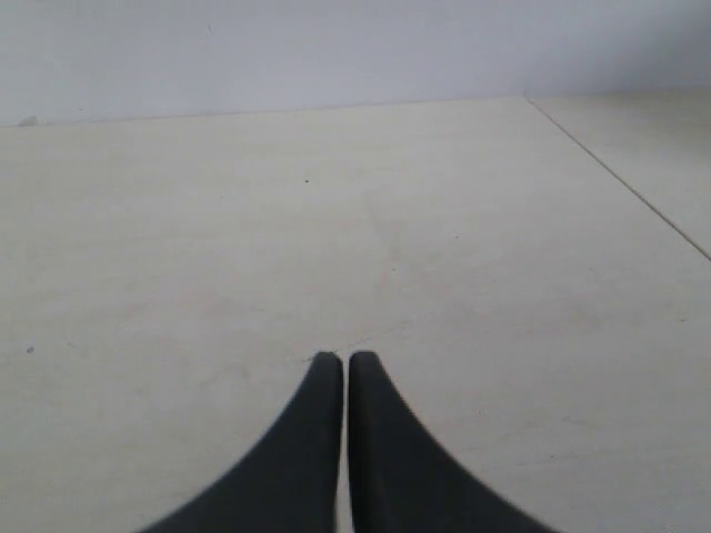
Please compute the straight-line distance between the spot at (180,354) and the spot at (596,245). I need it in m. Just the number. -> 0.328
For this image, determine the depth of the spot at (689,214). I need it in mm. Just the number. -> 487
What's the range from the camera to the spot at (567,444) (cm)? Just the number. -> 30.0
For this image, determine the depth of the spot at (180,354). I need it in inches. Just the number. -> 13.7
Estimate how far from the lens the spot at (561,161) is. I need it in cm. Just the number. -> 56.4
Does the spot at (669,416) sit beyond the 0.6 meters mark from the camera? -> No
